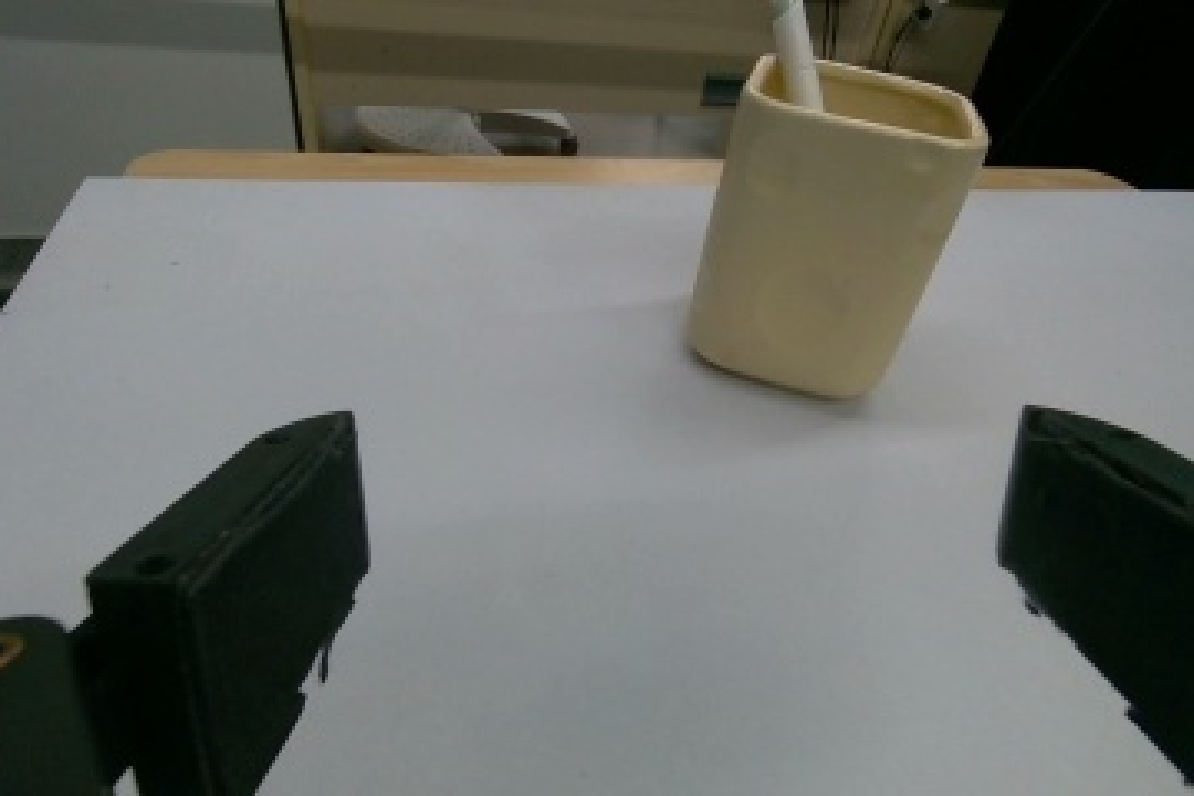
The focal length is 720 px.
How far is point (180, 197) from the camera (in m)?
0.362
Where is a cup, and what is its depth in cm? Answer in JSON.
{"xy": [844, 174], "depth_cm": 23.7}
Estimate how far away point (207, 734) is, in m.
0.061
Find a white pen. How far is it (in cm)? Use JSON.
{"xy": [807, 74], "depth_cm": 27.5}
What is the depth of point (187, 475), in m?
0.225
